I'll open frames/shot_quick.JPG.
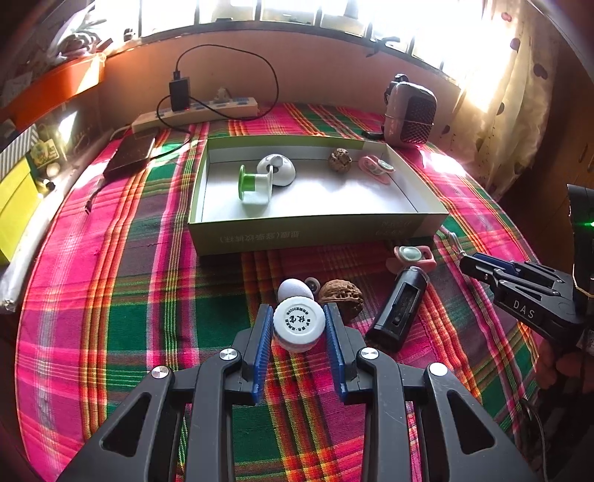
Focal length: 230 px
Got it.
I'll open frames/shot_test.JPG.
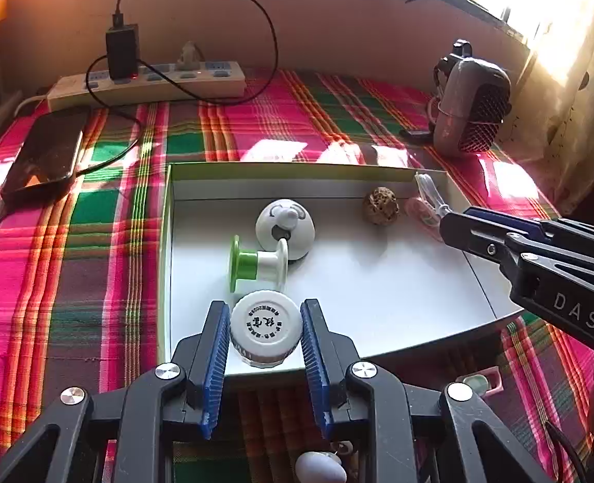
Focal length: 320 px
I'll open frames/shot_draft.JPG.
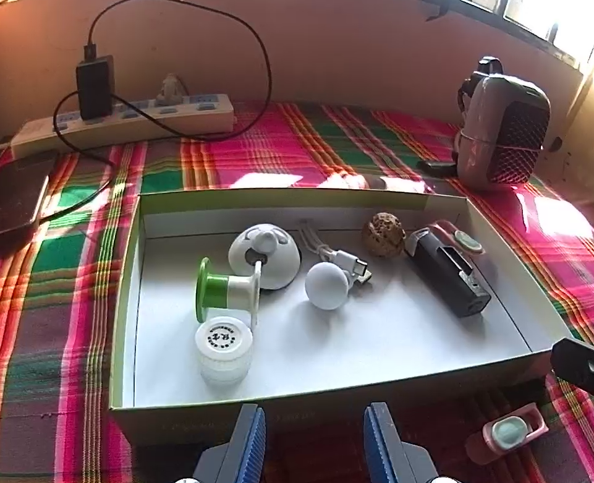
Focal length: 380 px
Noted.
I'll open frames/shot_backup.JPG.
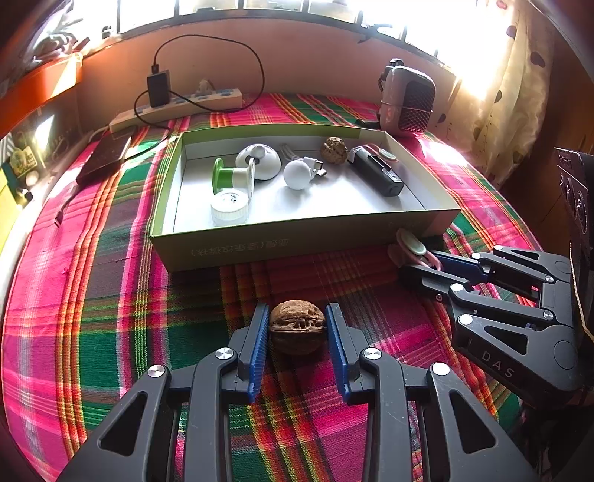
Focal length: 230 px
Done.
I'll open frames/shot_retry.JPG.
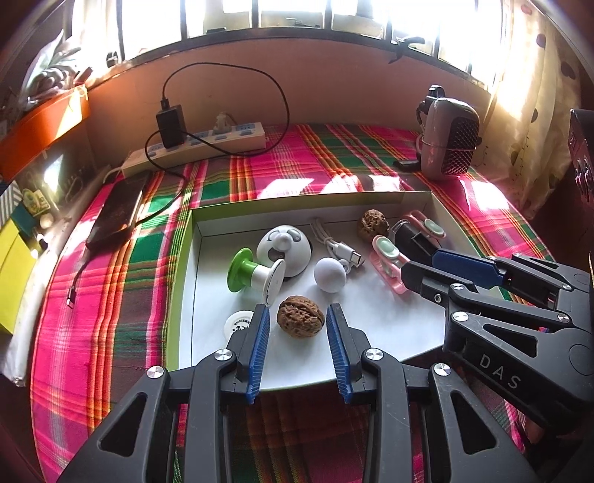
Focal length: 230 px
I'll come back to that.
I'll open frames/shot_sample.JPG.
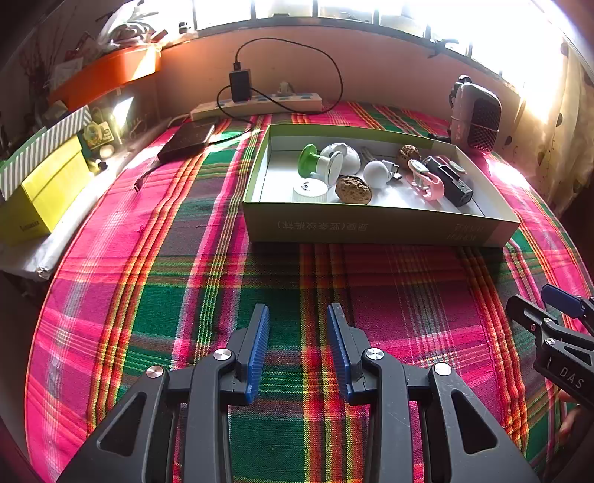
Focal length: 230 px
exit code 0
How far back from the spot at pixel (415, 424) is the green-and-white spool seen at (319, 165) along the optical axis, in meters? 0.099 metres.
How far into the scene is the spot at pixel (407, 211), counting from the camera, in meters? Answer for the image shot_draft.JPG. 0.273 metres.
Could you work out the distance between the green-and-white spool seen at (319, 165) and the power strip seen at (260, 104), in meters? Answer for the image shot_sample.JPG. 0.277 metres.
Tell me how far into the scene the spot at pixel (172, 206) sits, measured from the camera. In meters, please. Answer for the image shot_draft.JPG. 0.231 metres.
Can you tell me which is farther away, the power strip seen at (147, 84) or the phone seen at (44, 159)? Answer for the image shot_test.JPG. The power strip.
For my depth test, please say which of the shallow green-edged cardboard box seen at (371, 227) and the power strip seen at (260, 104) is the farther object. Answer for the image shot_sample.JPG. The power strip.
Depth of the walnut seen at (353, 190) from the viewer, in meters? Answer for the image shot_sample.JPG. 0.166 metres.
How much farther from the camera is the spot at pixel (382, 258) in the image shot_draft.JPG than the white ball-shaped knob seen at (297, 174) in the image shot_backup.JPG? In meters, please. 0.071 metres.
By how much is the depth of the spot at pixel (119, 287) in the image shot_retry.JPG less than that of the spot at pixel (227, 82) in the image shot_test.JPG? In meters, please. 0.176 metres.
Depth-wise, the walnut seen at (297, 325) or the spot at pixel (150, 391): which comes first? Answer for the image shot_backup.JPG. The spot at pixel (150, 391).
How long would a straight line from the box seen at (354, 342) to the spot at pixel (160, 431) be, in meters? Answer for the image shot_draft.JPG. 0.110 metres.
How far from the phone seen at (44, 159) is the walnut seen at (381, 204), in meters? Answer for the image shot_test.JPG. 0.292 metres.
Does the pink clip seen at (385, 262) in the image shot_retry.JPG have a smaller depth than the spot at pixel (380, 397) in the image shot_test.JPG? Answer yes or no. No.
